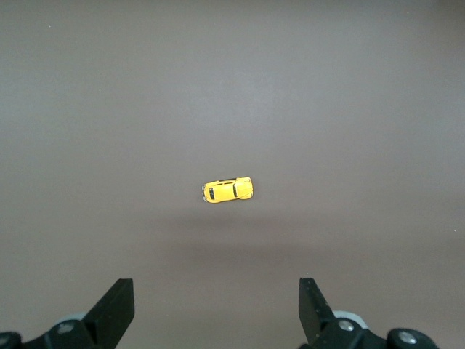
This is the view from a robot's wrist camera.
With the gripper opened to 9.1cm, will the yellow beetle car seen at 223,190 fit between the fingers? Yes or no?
Yes.

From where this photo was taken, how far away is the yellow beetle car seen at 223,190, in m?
0.59m.

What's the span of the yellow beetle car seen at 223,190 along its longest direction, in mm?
106mm.

